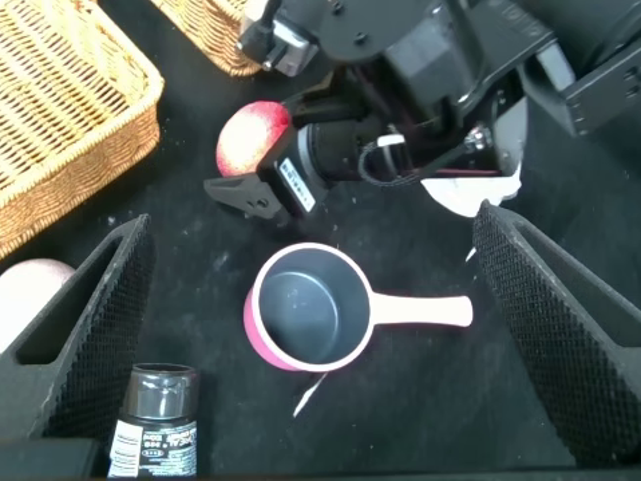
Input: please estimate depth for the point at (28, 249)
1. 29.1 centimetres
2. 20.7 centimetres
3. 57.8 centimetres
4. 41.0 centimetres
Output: 1
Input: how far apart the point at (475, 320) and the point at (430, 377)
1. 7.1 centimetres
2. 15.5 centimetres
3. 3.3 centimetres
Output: 1
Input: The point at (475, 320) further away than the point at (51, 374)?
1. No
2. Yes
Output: 2
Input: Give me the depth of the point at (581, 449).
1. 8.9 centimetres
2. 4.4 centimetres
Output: 1
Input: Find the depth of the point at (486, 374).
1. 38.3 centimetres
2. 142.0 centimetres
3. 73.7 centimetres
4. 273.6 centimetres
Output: 1
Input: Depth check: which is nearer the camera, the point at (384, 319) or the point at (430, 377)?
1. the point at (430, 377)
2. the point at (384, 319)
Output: 2
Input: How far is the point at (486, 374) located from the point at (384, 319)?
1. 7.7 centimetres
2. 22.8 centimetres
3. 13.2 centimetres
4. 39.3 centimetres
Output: 3
